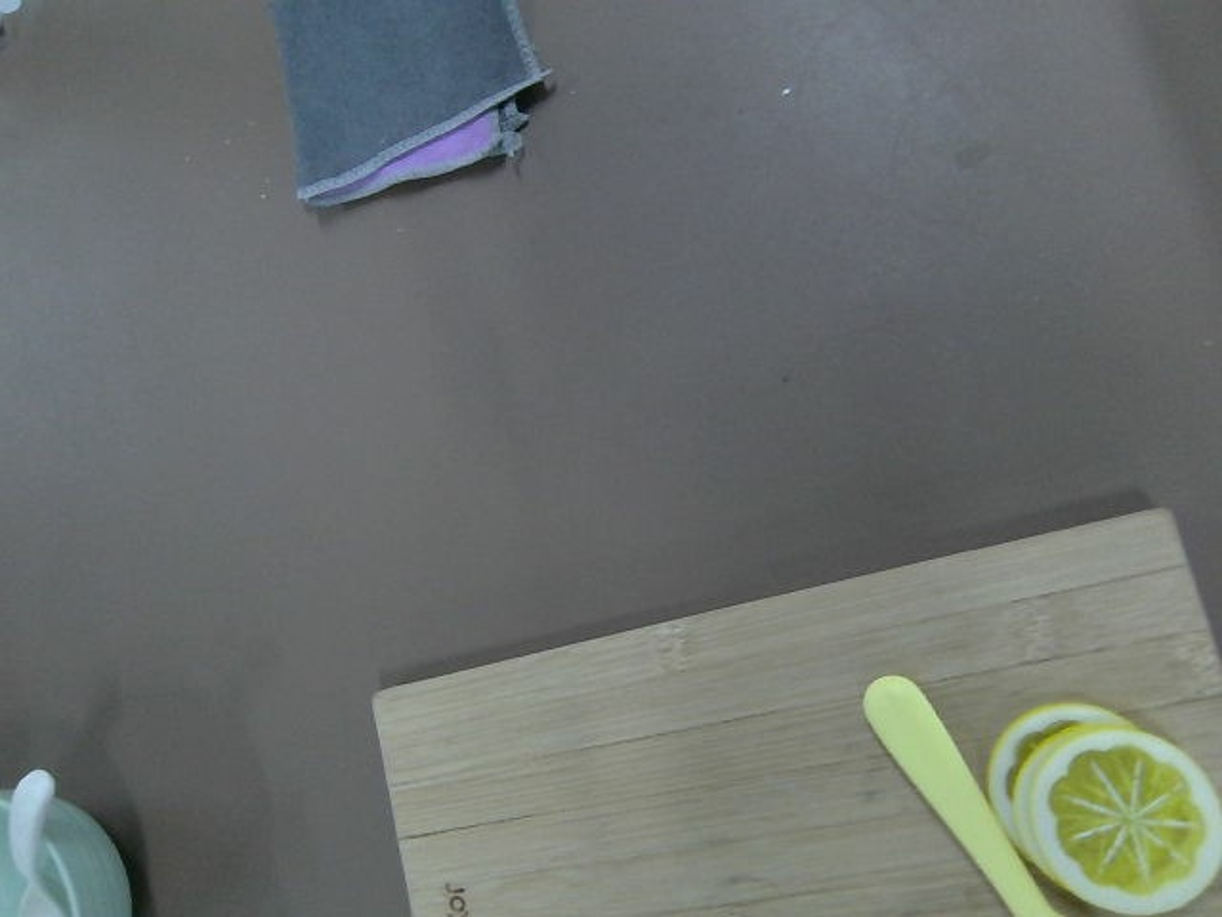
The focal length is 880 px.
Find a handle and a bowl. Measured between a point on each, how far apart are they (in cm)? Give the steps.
Handle: at (902, 715), depth ≈ 32.1 cm
Bowl: at (83, 870), depth ≈ 40.4 cm
Gap in the image plane ≈ 36.2 cm
Depth gap = 40.4 - 32.1 = 8.3 cm
Straight-line distance = √(gap in the image plane² + depth gap²) = √(36.2² + 8.3²) = 37.1 cm
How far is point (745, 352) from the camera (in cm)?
37.4
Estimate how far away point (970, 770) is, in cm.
31.7
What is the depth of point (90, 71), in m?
0.50
